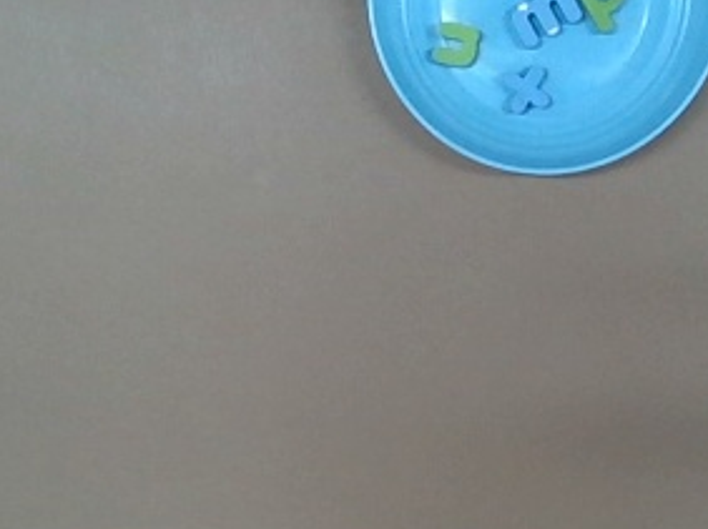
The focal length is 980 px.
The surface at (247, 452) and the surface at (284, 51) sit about 24.9 centimetres from each other.
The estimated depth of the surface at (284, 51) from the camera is 58.5 centimetres.
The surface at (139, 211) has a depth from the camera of 60.8 centimetres.
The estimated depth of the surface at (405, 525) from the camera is 61.4 centimetres.
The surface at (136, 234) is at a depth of 61.0 centimetres.
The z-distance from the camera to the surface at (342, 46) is 58.1 centimetres.
